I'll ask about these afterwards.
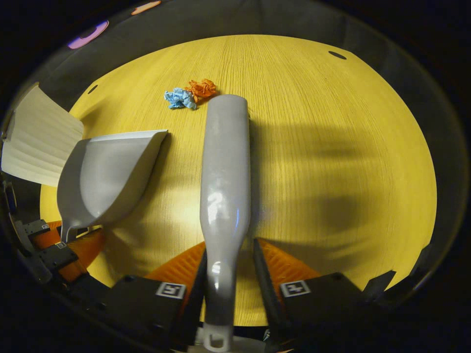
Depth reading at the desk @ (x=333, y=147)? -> 6.4 in.
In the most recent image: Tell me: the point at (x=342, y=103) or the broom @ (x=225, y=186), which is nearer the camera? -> The broom @ (x=225, y=186).
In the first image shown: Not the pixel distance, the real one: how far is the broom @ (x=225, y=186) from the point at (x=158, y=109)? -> 7.3 in.
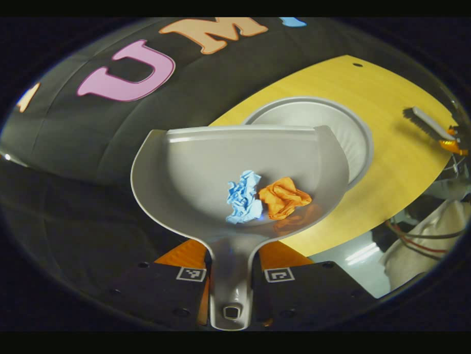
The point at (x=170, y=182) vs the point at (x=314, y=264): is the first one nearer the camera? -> No.
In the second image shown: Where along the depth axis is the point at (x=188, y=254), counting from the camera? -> 3.7 in.
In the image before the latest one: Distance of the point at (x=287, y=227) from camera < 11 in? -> Yes.
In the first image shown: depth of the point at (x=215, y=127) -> 4.8 in.
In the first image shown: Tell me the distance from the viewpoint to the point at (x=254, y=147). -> 6.7 in.
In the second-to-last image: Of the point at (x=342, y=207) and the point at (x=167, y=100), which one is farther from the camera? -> The point at (x=167, y=100).
